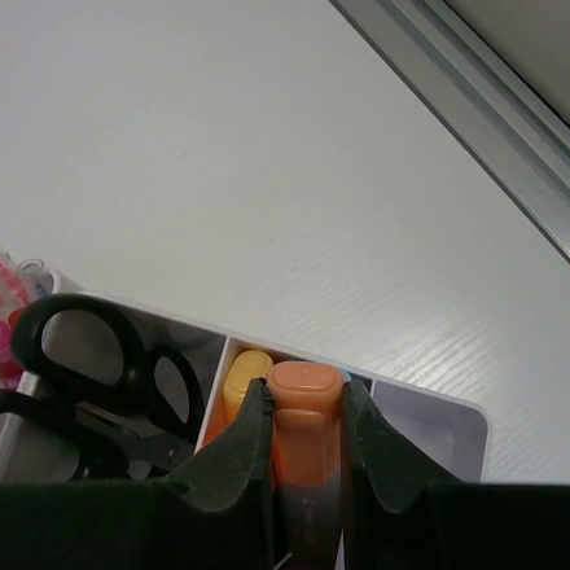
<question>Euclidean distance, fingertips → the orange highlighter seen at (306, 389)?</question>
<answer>3.2 centimeters</answer>
